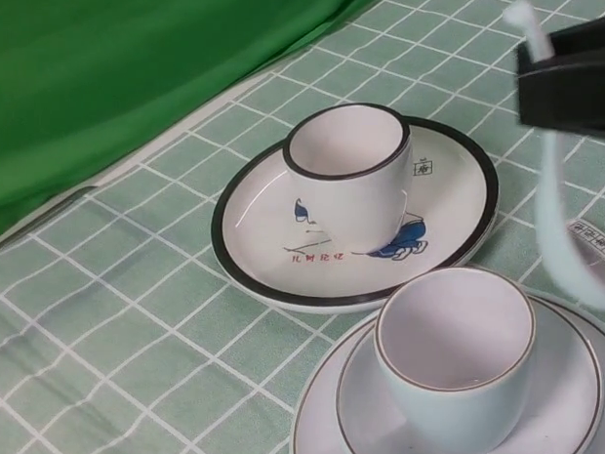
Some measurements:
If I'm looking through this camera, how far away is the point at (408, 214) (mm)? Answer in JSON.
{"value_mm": 580}
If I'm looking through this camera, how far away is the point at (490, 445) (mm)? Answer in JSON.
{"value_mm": 415}
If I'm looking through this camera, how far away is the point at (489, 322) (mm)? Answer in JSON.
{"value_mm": 406}
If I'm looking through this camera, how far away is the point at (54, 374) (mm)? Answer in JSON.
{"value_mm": 549}
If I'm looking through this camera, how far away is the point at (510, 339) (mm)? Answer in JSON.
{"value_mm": 392}
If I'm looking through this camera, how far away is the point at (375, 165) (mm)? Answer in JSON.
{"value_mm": 533}
